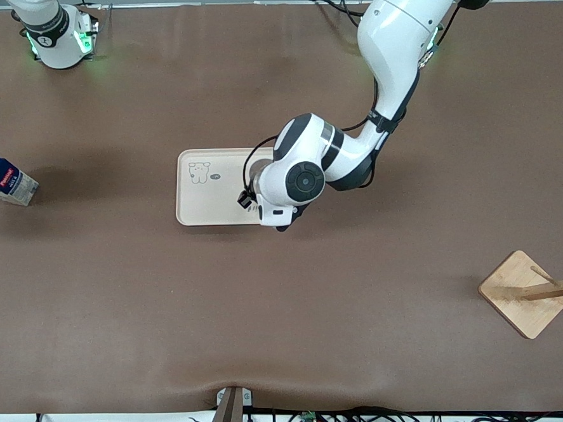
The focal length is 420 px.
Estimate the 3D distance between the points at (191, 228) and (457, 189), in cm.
72.6
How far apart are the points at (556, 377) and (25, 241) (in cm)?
132.5
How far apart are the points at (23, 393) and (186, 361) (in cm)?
38.2
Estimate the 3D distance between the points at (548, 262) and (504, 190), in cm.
20.5
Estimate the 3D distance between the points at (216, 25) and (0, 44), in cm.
68.8
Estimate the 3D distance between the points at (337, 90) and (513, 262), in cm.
64.4
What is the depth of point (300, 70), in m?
1.262
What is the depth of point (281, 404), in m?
0.944
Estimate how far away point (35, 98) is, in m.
1.253
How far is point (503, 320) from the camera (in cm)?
99.8
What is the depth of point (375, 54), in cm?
67.6
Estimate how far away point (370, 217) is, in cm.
110.0
